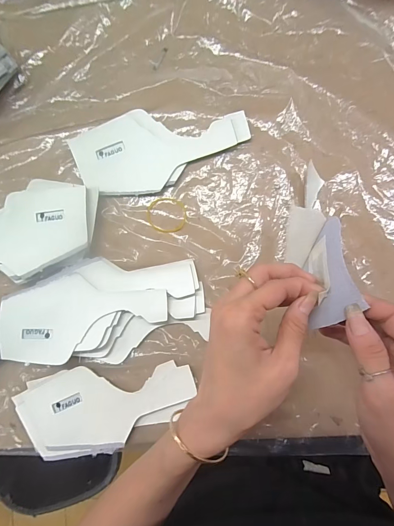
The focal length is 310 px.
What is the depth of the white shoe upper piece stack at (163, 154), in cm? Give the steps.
Edge pixels: (83, 181), (243, 111)
True size ≈ 20.2 cm
Apparent size = √((243 − 83)² + (181 − 111)²) = 175 px
Depth = focal length × true size / apparent size = 310 × 20.2 / 175 = 35.8 cm
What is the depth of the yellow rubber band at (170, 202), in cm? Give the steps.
Edge pixels: (146, 215), (186, 215)
True size ≈ 4.7 cm
Apparent size = 186 − 146 = 40 px
Depth = focal length × true size / apparent size = 310 × 4.7 / 40 = 36.4 cm
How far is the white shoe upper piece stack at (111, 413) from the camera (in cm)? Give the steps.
Edge pixels: (18, 417), (196, 394)
True size ≈ 20.2 cm
Apparent size = √((196 − 18)² + (417 − 394)²) = 179 px
Depth = focal length × true size / apparent size = 310 × 20.2 / 179 = 35.0 cm
